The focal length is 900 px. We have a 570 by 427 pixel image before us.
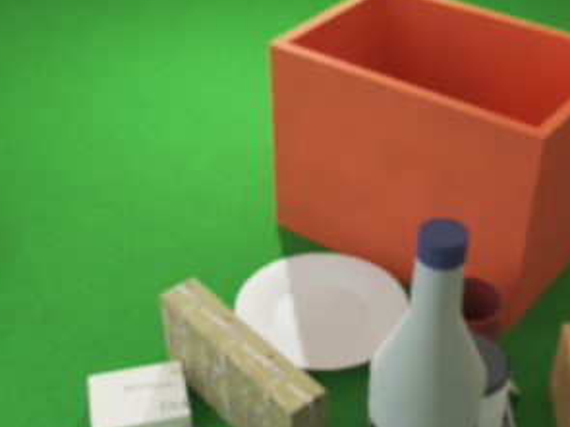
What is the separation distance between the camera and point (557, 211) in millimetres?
868

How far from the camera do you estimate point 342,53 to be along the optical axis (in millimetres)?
1007

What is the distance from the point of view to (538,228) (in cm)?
84.0

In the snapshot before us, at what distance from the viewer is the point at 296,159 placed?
970mm

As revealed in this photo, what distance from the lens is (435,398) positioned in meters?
0.56

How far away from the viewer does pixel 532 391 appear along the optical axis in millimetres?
819

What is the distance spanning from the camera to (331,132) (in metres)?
0.92

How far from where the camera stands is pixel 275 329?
0.89 metres
